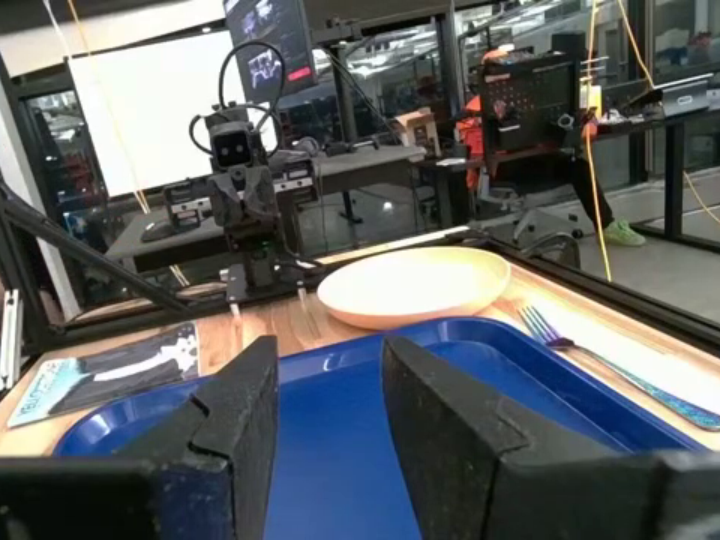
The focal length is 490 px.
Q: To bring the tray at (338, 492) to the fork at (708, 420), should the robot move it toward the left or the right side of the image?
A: Right
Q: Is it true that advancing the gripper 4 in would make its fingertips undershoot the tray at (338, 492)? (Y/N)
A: Y
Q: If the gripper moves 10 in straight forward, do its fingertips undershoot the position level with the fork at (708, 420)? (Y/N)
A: N
